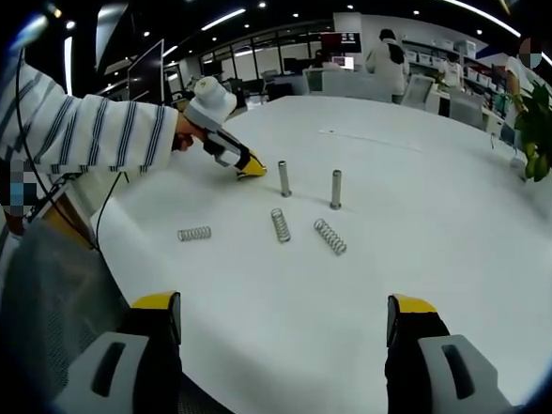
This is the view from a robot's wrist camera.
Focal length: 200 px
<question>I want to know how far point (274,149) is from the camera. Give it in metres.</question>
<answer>Point (274,149) sits about 0.467 metres away.</answer>
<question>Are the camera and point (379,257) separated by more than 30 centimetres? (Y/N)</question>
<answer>N</answer>
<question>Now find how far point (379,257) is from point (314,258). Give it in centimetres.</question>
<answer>roughly 7.8 centimetres</answer>
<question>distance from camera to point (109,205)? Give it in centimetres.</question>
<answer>That's 41.8 centimetres.</answer>
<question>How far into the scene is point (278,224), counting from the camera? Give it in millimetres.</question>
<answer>Close to 264 millimetres.</answer>
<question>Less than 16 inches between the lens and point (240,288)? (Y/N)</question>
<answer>Y</answer>
